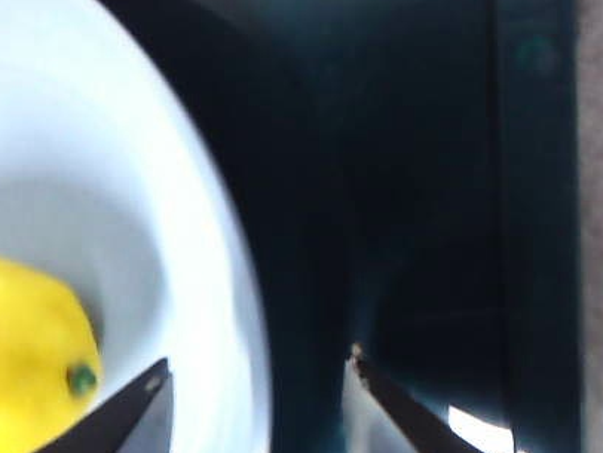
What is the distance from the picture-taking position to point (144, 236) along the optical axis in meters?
0.155

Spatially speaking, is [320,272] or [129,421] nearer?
[129,421]

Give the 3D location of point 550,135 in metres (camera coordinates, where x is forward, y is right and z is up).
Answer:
(0.117, 0.042, 0.015)

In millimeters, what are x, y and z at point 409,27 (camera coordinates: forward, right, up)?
(126, 20, 37)

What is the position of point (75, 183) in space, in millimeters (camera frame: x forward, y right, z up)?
(162, -56, 11)

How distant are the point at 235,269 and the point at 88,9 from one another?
57mm

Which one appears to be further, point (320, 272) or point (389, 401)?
point (320, 272)

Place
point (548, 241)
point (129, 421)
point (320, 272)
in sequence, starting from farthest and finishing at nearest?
point (320, 272) → point (548, 241) → point (129, 421)

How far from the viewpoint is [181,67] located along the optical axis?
14.8cm

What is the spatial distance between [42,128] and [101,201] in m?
0.025

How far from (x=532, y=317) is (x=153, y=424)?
0.069 metres

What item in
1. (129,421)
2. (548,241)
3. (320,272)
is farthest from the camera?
(320,272)

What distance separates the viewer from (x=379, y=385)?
0.116 m

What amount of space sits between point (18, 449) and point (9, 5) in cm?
9.6

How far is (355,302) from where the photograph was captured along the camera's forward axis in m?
0.139

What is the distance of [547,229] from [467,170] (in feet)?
0.057

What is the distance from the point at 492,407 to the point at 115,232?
0.304 feet

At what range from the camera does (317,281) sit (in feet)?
0.467

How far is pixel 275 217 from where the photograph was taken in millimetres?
144

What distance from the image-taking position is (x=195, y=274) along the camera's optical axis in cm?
14.9

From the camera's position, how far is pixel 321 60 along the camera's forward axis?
13.4 cm

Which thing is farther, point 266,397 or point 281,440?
point 281,440

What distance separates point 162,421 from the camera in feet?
0.370
